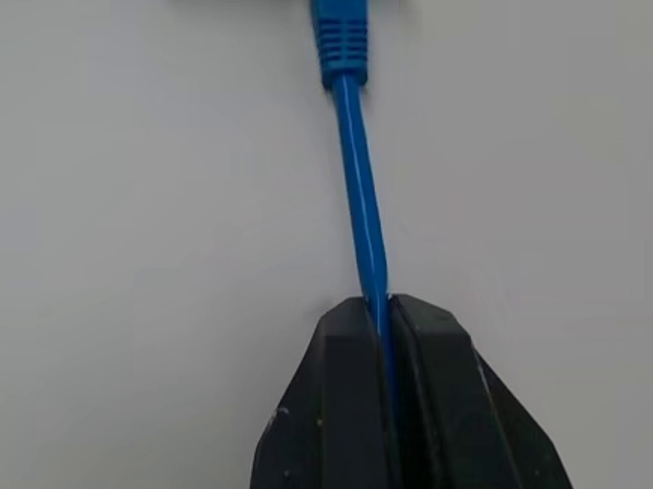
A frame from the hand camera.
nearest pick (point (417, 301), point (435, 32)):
point (417, 301)
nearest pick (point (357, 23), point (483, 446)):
point (483, 446)
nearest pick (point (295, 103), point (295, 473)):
point (295, 473)
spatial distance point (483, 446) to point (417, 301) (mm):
30
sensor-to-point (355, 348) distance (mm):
75
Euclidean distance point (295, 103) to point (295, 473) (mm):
80
